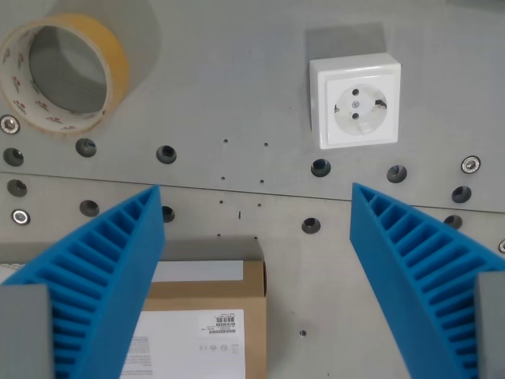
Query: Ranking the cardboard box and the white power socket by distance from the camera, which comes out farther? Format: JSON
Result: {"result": "cardboard box"}
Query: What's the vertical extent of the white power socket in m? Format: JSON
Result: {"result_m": 0.052}
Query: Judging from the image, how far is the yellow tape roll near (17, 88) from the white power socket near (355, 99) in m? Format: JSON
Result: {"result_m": 0.262}
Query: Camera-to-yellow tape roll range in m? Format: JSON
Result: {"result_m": 0.370}
